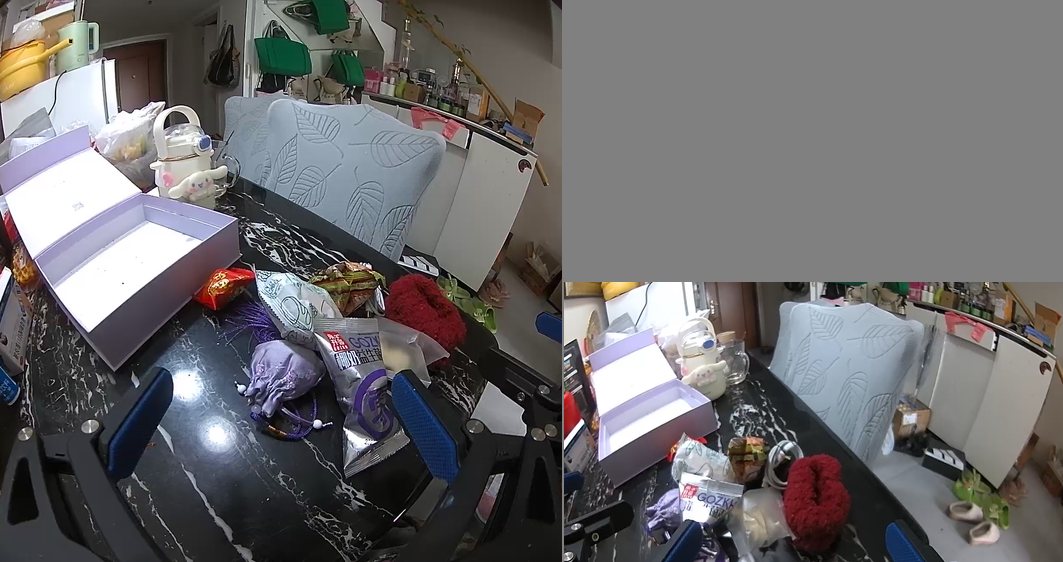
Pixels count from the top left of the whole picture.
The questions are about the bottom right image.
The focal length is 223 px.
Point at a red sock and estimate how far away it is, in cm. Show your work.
Pixel: (816, 500)
Endpoints: (784, 513), (849, 493)
Span in pixels = √((849 - 784)² + (513 - 493)²) = 68 px
True span ≈ 6.5 cm
Depth = focal length · true span / span in pixels = 223 · 6.5 / 68 = 21.3 cm
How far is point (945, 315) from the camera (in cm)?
91.3
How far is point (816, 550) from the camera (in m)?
0.197
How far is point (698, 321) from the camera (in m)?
0.395
